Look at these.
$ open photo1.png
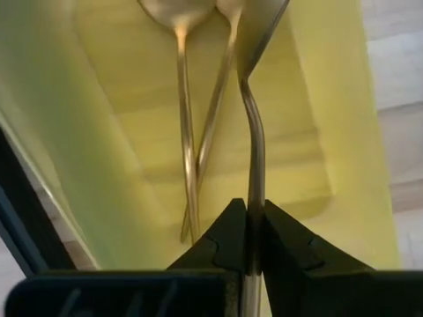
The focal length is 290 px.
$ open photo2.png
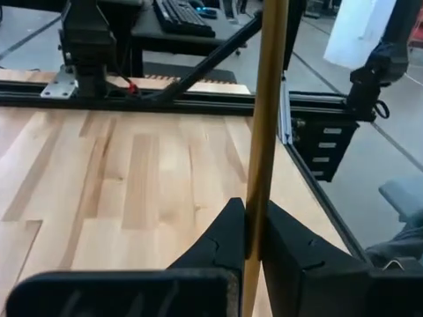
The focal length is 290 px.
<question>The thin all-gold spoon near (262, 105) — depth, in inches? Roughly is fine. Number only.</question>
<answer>3</answer>
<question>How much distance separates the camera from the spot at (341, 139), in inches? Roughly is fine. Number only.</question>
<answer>27</answer>
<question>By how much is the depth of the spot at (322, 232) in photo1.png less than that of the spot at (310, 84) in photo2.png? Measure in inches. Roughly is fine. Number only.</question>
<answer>119</answer>
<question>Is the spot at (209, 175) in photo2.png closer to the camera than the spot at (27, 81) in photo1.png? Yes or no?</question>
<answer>no</answer>
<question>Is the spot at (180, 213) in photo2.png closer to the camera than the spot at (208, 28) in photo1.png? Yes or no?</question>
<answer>no</answer>
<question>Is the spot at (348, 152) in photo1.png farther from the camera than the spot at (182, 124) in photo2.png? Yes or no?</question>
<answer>no</answer>
